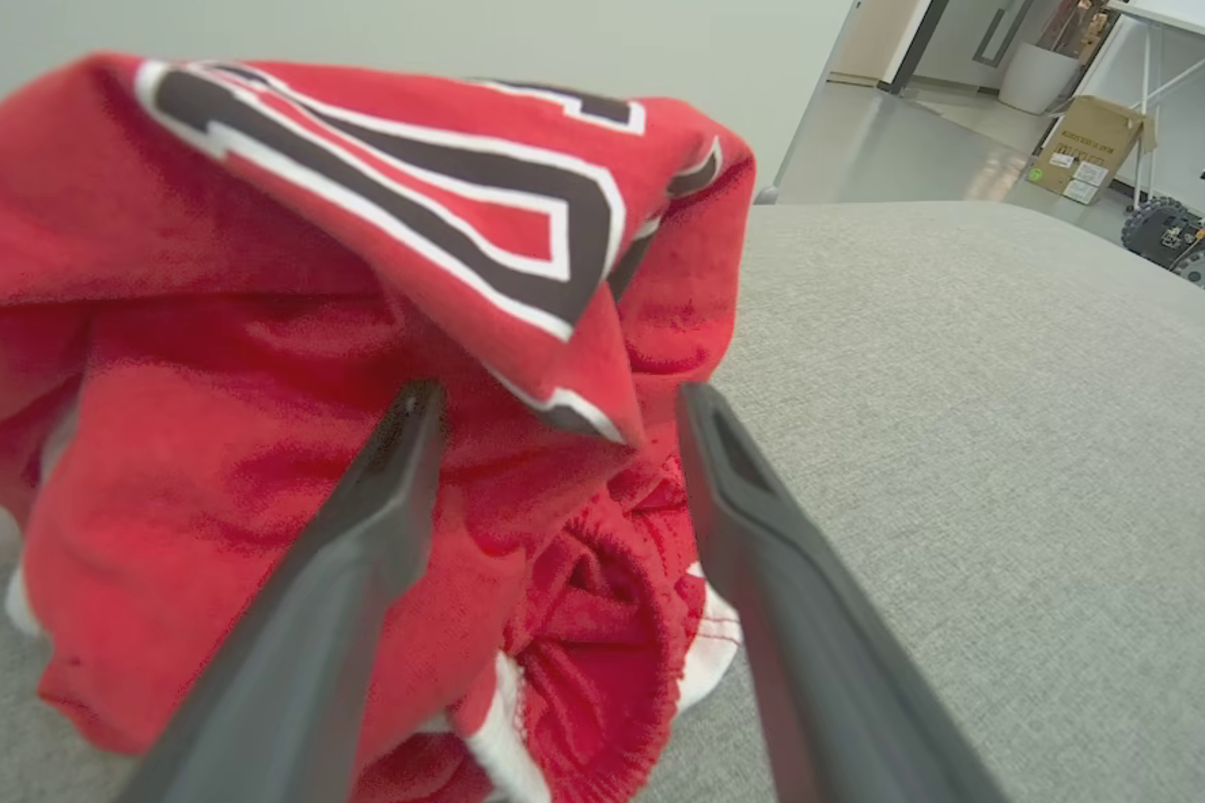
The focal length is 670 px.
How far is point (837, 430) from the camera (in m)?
0.289
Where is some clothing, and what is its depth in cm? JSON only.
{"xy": [209, 401], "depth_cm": 9.9}
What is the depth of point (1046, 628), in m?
0.223
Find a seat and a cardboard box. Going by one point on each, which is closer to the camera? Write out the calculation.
Seat: at (1023, 468), depth ~ 29.8 cm
Cardboard box: at (1087, 148), depth ~ 242.6 cm
Compare the depths: 29.8 < 242.6
Closer: seat
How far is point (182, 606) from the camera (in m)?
0.095
